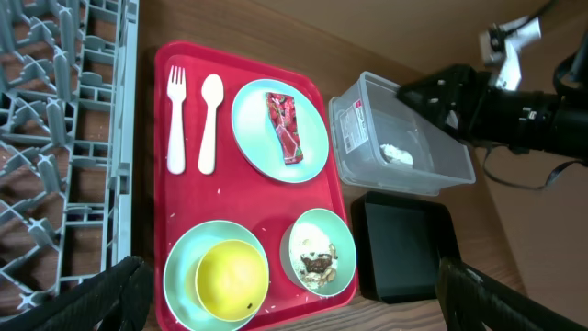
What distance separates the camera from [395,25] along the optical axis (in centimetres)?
69.5

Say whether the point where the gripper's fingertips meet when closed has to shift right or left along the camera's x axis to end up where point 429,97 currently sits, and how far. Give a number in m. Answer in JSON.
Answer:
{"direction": "right", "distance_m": 0.152}

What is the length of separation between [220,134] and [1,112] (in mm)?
231

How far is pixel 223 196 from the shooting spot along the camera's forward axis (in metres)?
0.41

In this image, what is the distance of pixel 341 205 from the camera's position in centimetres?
50.7

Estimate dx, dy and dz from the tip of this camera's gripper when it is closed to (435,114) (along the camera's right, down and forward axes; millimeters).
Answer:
(153, -90, 228)

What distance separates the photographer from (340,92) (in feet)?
2.09

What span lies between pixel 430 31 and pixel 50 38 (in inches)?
29.55

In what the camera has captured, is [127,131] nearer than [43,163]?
No

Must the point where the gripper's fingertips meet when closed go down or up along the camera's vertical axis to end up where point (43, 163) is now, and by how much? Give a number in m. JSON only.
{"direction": "up", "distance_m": 0.036}

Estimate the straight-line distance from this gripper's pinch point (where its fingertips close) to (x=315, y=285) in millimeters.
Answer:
349

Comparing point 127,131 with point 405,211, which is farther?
point 405,211

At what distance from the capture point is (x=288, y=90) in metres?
0.53

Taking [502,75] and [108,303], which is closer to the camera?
[108,303]

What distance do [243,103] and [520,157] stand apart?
2.593 feet

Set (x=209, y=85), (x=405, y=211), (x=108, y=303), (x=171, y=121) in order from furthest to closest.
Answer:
1. (x=405, y=211)
2. (x=209, y=85)
3. (x=171, y=121)
4. (x=108, y=303)

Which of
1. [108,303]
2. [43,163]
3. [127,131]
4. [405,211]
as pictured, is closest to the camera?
[108,303]

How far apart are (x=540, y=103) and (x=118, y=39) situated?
489 millimetres

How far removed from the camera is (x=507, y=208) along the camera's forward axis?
836mm

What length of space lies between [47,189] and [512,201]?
1.01m

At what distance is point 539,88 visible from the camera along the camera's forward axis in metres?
0.79

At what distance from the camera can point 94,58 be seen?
1.195 feet

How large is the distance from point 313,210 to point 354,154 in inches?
5.47

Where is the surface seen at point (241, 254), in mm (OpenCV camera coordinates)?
(-58, 94, 317)

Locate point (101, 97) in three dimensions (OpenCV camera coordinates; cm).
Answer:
(-23.5, -8.3, 35.8)

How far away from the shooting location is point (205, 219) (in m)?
0.38

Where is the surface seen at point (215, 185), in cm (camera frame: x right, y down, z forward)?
(-10.8, 2.6, 40.5)
